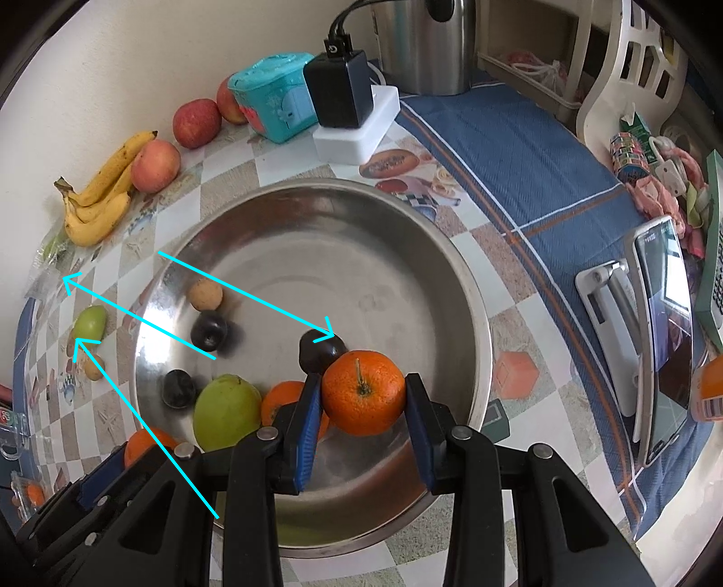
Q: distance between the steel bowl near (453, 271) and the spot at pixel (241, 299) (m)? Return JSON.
{"estimate_m": 0.145}

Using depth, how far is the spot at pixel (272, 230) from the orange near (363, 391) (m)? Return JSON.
{"estimate_m": 0.145}

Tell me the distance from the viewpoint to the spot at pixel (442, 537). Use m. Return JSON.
{"estimate_m": 0.115}

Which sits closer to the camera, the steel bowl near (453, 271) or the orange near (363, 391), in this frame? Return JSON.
{"estimate": "orange"}

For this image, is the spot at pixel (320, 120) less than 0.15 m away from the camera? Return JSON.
{"estimate": false}

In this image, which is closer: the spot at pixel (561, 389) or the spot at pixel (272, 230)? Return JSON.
{"estimate": "spot at pixel (561, 389)"}

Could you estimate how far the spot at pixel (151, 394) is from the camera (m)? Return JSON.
{"estimate_m": 0.151}

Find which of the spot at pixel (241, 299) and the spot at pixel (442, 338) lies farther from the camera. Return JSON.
{"estimate": "spot at pixel (241, 299)"}

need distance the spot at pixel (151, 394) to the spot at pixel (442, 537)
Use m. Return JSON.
{"estimate_m": 0.213}

